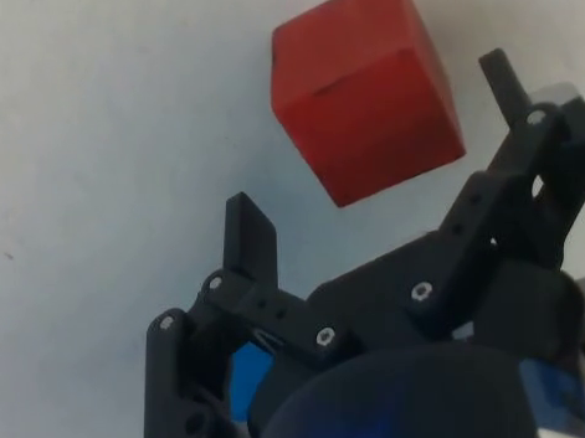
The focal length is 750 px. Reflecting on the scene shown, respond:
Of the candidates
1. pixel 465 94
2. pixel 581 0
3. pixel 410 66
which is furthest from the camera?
pixel 465 94

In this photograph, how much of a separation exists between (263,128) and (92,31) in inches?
2.94

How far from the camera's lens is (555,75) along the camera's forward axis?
292 mm

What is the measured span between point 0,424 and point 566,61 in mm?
375

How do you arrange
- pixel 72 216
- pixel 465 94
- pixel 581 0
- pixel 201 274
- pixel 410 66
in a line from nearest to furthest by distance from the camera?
pixel 410 66 → pixel 581 0 → pixel 465 94 → pixel 72 216 → pixel 201 274

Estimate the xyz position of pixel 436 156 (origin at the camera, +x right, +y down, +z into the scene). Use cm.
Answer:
(4.8, -2.1, 25.5)

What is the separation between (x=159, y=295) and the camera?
377 millimetres

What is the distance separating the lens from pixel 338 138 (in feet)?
0.82

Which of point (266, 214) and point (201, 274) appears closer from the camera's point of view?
point (266, 214)

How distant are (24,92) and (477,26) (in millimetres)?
172

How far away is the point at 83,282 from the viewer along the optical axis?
369 mm

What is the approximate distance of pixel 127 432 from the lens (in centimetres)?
46.4

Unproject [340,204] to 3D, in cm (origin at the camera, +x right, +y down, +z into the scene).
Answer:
(1.7, -0.5, 27.0)

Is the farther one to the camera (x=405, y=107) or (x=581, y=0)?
(x=581, y=0)

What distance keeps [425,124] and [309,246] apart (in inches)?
4.75

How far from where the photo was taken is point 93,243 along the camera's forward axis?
0.35 m

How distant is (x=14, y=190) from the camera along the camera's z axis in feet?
1.07

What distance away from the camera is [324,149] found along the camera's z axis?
0.832ft

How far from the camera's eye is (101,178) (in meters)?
0.32

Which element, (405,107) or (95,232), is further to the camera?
(95,232)

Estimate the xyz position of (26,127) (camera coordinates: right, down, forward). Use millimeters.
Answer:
(-107, -37, 305)

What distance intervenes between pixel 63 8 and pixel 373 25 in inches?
4.34

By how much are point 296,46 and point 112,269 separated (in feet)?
0.52
